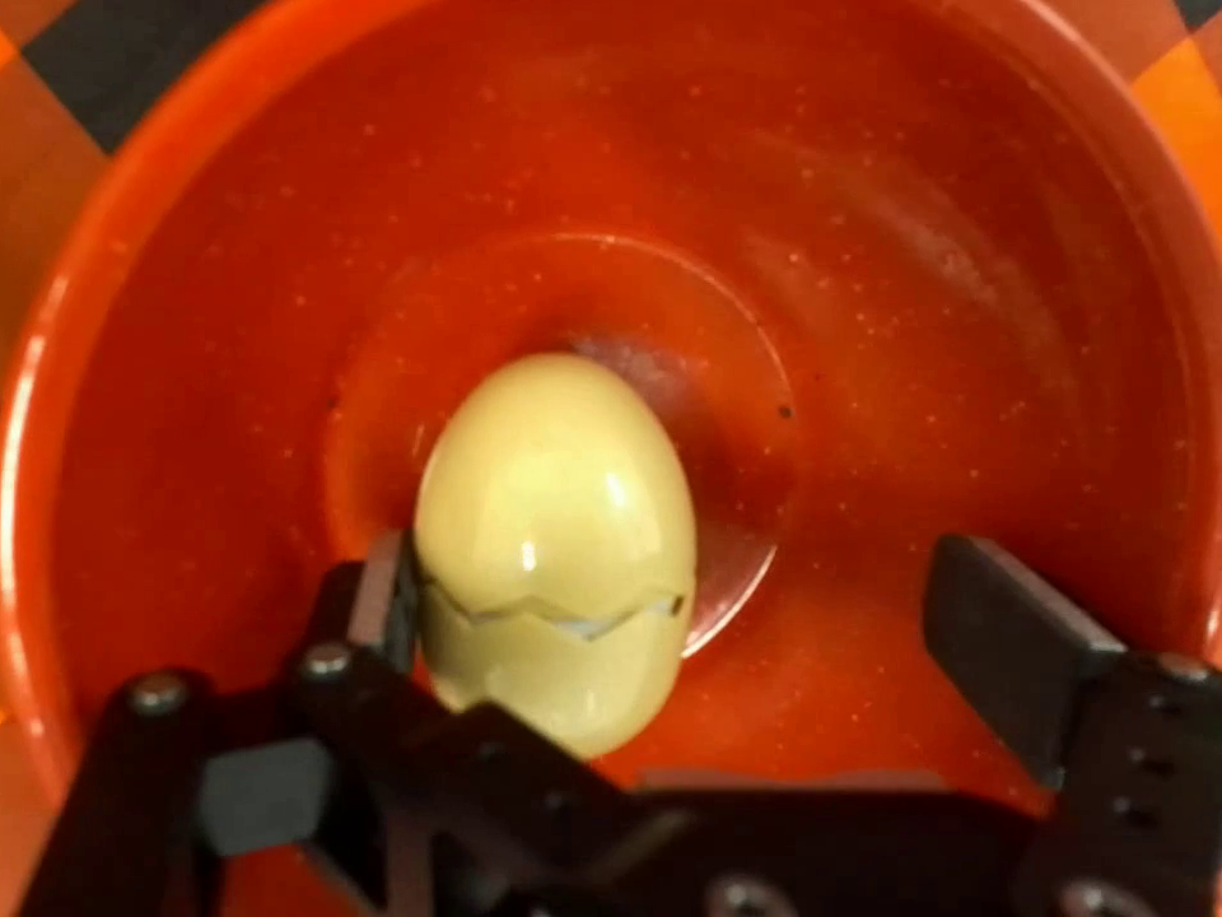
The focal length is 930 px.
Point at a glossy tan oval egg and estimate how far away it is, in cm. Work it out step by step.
Location: (555, 507)
Edge pixels: (419, 555), (694, 555)
Size in pixels = 694 - 419 = 275 px
Physical size: about 4.3 cm
Distance = focal length * physical size / size in pixels = 930 * 4.3 / 275 = 14.5 cm
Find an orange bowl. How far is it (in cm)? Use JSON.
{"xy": [831, 205], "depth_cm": 14.9}
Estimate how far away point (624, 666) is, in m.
0.143
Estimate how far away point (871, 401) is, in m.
0.168
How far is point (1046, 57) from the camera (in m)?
0.112
